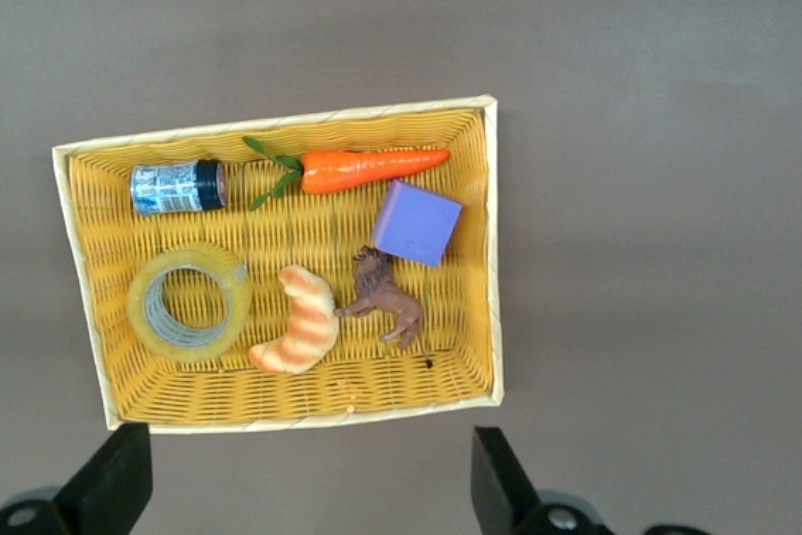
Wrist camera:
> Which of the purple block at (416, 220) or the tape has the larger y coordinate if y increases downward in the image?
the tape
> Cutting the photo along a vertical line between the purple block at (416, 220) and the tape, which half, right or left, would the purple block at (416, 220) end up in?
right
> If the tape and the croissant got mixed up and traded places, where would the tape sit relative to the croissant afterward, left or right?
right
